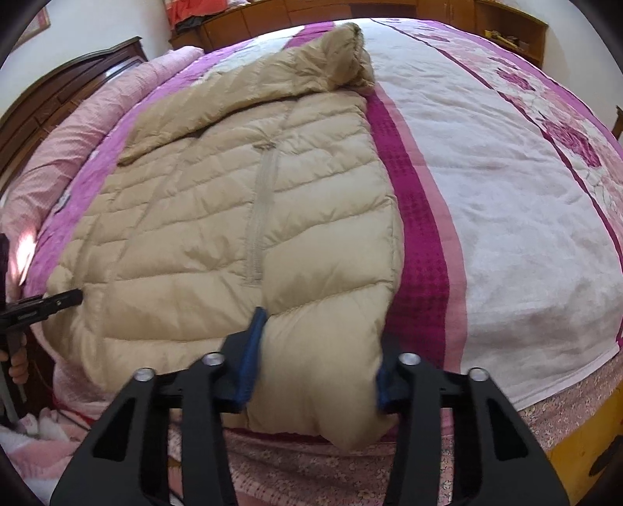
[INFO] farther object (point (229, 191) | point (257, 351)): Point (229, 191)
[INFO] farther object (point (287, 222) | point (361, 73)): Point (361, 73)
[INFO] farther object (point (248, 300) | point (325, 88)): Point (325, 88)
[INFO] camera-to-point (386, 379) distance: 7 cm
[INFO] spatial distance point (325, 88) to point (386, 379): 29 cm
